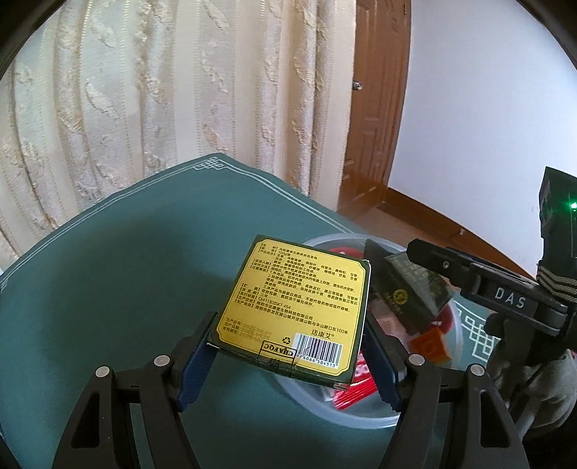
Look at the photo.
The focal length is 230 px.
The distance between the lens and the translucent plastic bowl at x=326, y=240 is 27.4 centimetres.
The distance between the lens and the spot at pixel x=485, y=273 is 8.9 centimetres.
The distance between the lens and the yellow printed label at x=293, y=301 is 9.6 centimetres.
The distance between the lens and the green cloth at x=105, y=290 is 23.1 centimetres.
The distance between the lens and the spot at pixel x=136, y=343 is 18.5 centimetres.
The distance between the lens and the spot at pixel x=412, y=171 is 156.5 centimetres.
